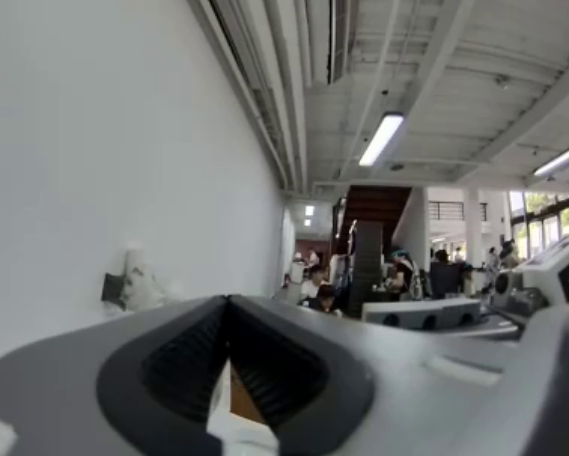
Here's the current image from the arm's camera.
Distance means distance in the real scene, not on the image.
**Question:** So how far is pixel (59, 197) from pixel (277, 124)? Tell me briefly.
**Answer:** Best guess: 2.18 metres.

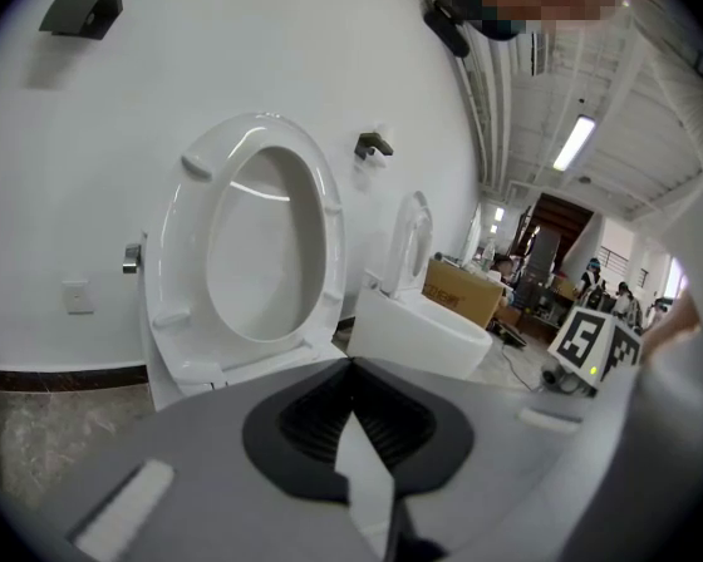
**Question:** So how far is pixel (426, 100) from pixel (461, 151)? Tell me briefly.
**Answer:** Best guess: 1.18 metres.

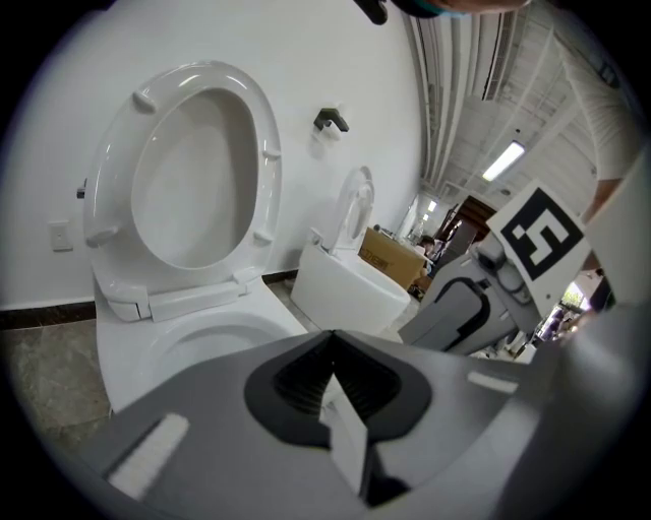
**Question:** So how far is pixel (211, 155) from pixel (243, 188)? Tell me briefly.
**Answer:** Best guess: 0.09 metres.

